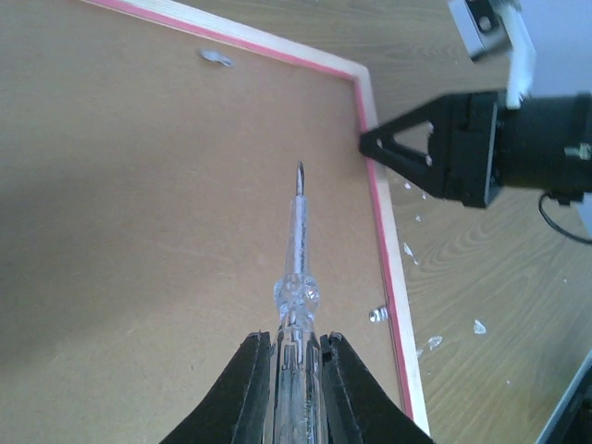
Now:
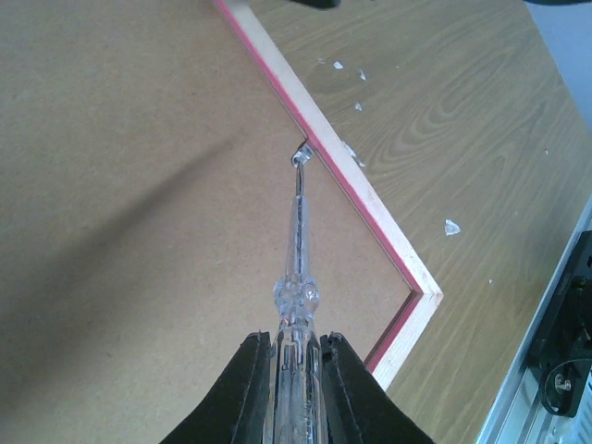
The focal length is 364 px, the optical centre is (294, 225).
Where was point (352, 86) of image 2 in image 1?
[416, 202]
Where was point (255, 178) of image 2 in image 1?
[343, 257]
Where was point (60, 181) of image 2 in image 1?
[228, 235]
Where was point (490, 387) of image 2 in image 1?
out of view
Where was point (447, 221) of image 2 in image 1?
[476, 321]
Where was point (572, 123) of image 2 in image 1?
[589, 260]
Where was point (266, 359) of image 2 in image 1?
on the gripper
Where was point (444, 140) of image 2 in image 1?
[479, 255]
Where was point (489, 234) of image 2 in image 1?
[510, 340]
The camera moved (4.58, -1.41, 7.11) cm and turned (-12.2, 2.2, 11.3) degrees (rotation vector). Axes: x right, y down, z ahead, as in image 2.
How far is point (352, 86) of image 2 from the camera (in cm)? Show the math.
Same point in image 1: (416, 202)
Lens distortion: small
Corrected for the turn = (416, 202) rotated by (12.2, -2.2, -11.3) degrees = (391, 100)
Shift in x = 391 − 352 = 39 px
Pixels from centre = 391 − 294 = 97 px
Depth = (focal length × move right − pixels from centre × move ahead) ÷ shift = (364 × 4.58 − 97 × 7.11) ÷ 39 = (1667.12 − 689.67) ÷ 39 = 977.45 ÷ 39 = 25.1 cm
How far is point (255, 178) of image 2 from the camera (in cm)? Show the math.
Same point in image 1: (343, 257)
Lens distortion: small
Corrected for the turn = (343, 257) rotated by (12.2, -2.2, -11.3) degrees = (327, 171)
Shift in x = 327 − 255 = 72 px
Pixels from centre = 327 − 294 = 33 px
Depth = (focal length × move right − pixels from centre × move ahead) ÷ shift = (364 × 4.58 − 33 × 7.11) ÷ 72 = (1667.12 − 234.63) ÷ 72 = 1432.49 ÷ 72 = 19.9 cm
